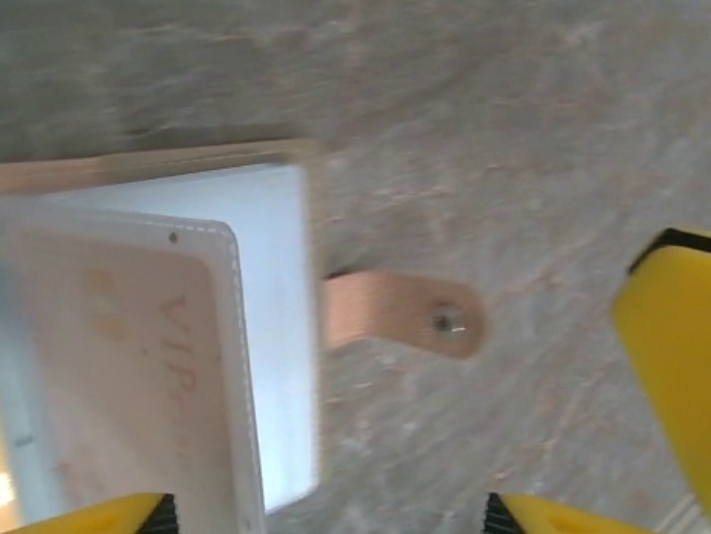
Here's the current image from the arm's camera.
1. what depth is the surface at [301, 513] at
19.0 cm
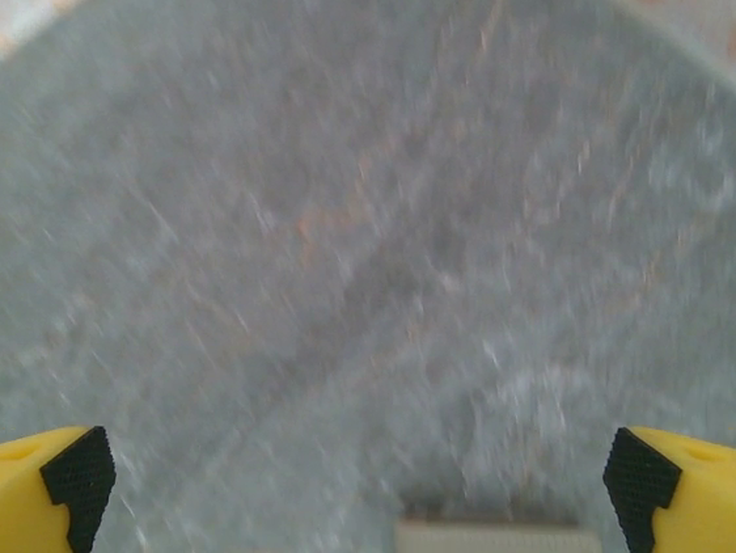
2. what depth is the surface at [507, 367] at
23.9 cm
